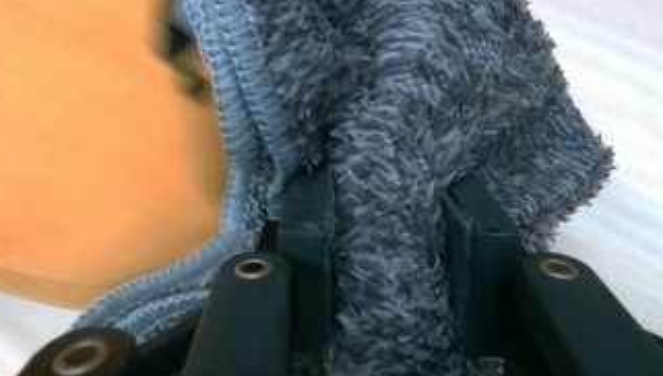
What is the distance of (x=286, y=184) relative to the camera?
3.63 inches

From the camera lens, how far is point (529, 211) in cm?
10.1

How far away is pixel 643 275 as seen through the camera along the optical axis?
0.154 m

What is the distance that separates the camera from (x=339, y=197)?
8.6 cm

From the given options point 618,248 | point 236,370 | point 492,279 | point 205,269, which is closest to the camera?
point 236,370

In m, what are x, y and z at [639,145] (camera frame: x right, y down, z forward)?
(0.117, -0.016, 0.166)

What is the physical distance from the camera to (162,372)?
0.067 metres

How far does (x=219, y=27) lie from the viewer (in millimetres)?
83

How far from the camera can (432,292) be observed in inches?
3.15

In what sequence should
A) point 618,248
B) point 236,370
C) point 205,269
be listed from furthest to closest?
point 618,248
point 205,269
point 236,370

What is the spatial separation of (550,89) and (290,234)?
78 millimetres

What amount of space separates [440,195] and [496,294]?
0.069 ft

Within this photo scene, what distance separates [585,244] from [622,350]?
0.391ft

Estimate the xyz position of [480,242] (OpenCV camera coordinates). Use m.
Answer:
(0.024, 0.009, 0.073)

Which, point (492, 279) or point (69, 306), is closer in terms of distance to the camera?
point (492, 279)

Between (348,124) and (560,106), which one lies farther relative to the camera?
(560,106)

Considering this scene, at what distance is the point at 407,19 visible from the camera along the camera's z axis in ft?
0.291

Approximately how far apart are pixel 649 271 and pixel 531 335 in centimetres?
12.4

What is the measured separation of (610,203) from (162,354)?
159mm

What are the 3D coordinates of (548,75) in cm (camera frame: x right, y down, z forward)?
(5.3, -2.8, 10.7)

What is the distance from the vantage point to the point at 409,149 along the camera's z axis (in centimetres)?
8.6

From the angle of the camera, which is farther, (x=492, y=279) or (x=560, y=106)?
(x=560, y=106)

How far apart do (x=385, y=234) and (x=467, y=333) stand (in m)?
0.022
